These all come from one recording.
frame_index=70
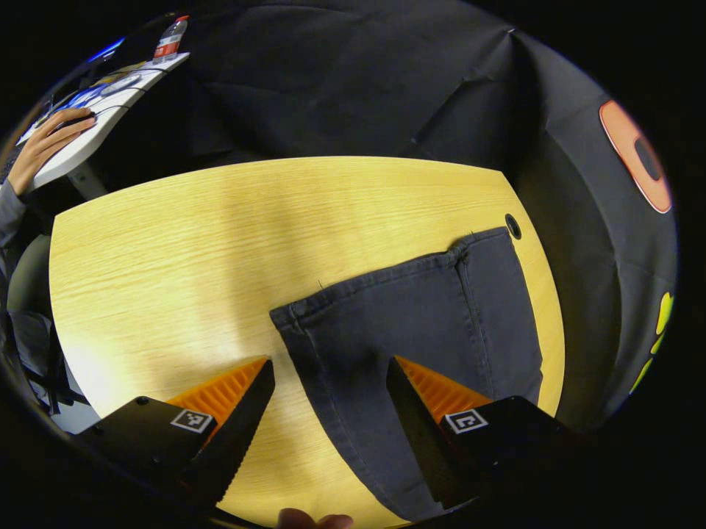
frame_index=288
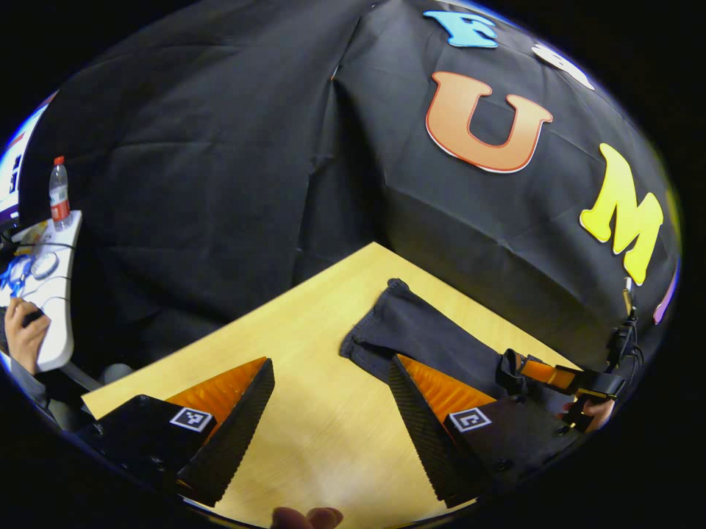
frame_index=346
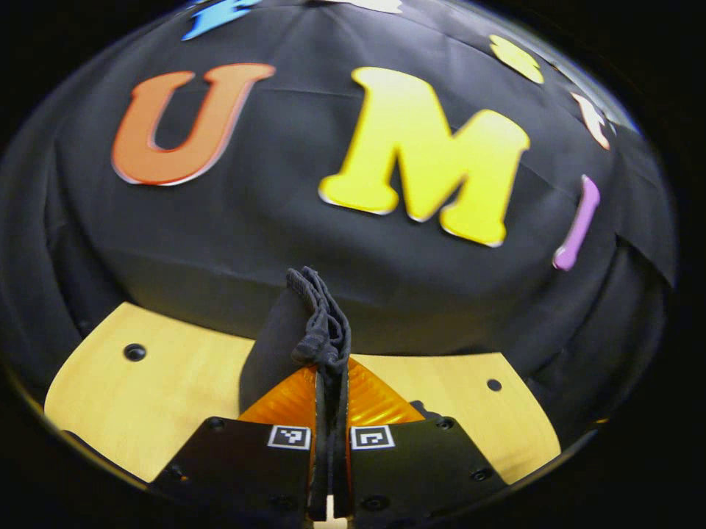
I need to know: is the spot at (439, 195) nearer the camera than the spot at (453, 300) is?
yes

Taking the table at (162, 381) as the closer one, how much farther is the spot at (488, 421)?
9.0cm

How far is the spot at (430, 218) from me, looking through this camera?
36.3cm

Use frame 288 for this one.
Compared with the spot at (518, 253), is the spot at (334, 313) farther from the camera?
no

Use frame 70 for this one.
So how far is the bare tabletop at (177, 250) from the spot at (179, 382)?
10.8cm

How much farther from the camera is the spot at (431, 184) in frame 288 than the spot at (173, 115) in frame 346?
27.9cm

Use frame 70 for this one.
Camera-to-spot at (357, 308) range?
17.6cm

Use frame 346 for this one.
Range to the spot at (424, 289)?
41.8cm

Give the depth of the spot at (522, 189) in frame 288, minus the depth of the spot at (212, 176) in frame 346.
11.1cm

